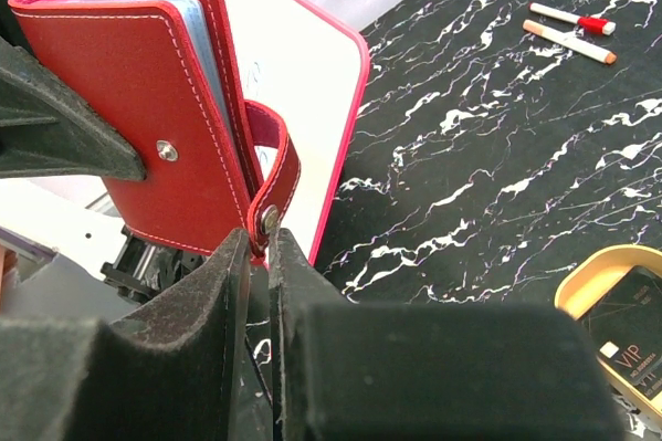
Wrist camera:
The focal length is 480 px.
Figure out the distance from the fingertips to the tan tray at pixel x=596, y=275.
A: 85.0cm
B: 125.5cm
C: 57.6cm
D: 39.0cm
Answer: D
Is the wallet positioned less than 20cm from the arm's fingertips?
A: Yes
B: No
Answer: A
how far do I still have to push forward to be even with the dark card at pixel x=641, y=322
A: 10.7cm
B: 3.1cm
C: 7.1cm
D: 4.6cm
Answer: C
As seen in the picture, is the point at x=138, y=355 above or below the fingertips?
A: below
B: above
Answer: A
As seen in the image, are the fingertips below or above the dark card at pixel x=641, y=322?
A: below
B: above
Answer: B
